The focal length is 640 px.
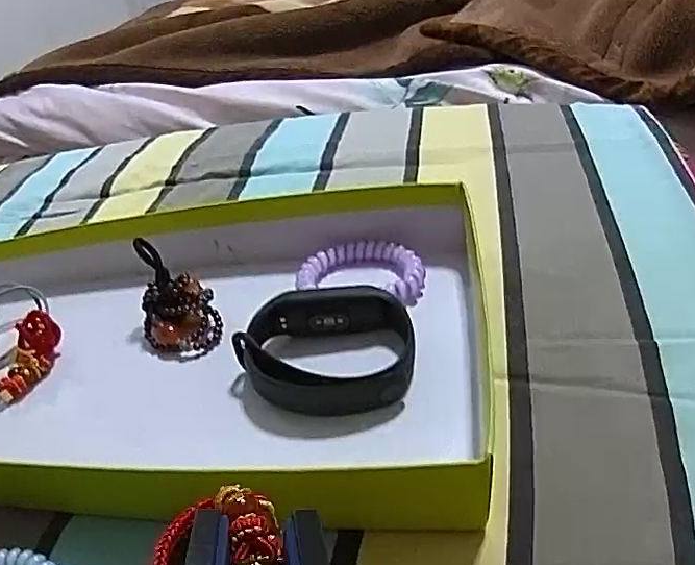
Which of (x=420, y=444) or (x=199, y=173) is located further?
(x=199, y=173)

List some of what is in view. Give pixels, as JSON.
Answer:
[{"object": "red braided cord ornament", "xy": [245, 558]}]

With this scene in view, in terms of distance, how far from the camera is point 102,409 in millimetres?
240

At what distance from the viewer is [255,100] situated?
0.62 meters

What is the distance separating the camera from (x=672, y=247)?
0.877 feet

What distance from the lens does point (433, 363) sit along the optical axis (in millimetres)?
236

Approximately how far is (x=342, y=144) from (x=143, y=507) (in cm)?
27.5

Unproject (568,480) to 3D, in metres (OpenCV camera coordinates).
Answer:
(0.071, 0.059, 0.186)

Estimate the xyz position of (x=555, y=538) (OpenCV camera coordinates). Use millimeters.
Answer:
(63, 72, 170)

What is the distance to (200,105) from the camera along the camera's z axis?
64.6cm

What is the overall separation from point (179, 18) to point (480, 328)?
79.1cm

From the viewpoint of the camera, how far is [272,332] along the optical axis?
0.25 m

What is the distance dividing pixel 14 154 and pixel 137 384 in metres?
0.60

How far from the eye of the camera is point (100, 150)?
0.49 meters

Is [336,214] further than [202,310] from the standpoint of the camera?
Yes

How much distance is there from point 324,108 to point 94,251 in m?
0.33

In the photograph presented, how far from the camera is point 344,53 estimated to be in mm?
768

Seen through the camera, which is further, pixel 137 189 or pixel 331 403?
pixel 137 189
